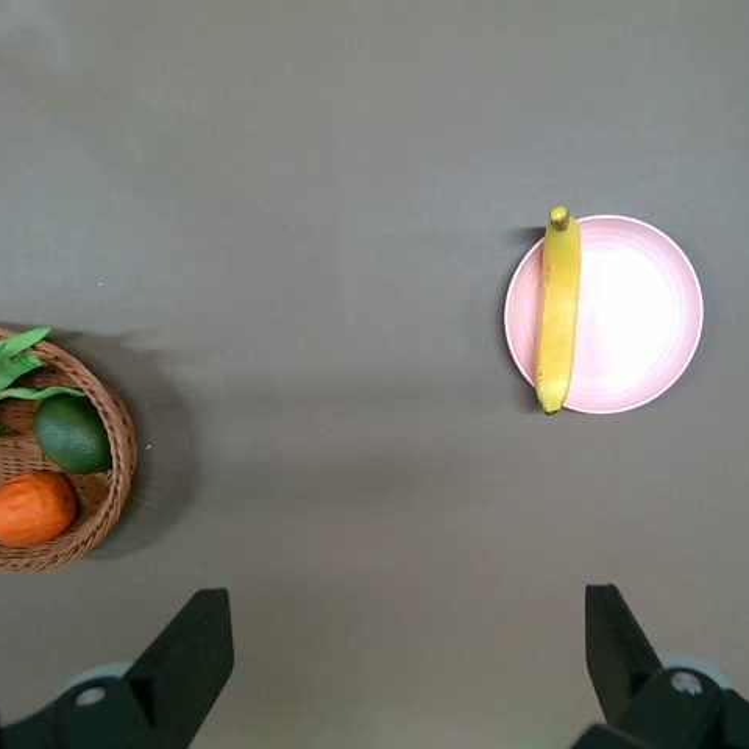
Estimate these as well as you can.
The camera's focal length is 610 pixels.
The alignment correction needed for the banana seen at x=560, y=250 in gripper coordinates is 0.118 meters to the right and 0.130 meters up.
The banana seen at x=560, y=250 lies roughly 0.443 meters from the fingertips.
